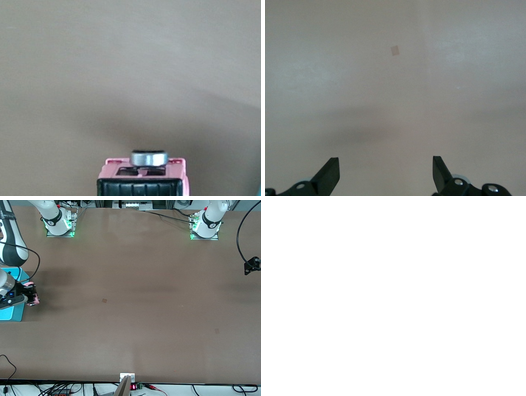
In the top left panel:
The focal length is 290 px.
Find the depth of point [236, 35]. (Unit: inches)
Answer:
Around 12.3 inches
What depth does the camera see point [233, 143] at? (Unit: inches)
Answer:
Around 12.5 inches
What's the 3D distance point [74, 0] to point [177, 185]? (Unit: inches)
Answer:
Around 10.2 inches
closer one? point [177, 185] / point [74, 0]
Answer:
Point [177, 185]
